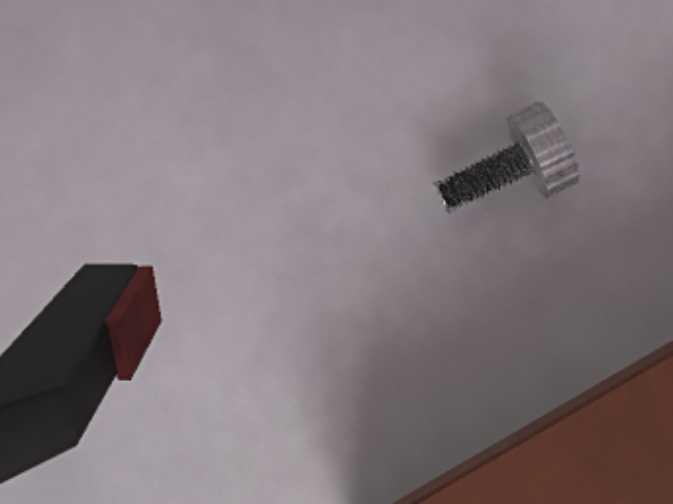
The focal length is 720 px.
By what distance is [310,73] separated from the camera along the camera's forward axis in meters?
0.217

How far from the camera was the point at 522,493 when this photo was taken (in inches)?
5.50

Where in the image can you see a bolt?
(528, 153)

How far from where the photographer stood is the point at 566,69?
19.9 centimetres

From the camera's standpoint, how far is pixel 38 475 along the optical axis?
21.1 centimetres

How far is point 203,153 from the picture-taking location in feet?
0.720

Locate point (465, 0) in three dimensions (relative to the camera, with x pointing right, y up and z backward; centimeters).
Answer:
(3.9, 7.6, -21.0)

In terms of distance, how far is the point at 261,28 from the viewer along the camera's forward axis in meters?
0.224

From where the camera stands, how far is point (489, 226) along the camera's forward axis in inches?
7.68

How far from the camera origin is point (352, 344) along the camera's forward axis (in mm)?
197
